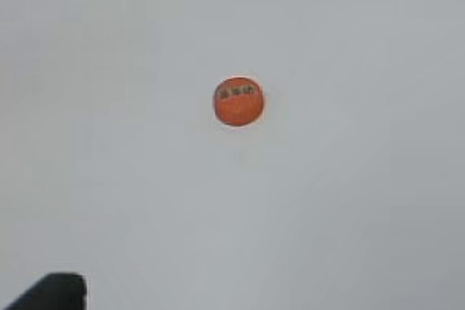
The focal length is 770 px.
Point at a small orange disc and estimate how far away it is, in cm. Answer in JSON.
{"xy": [239, 100], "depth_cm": 45.1}
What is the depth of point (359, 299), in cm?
38.9
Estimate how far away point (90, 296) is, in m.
0.40
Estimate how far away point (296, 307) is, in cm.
38.8
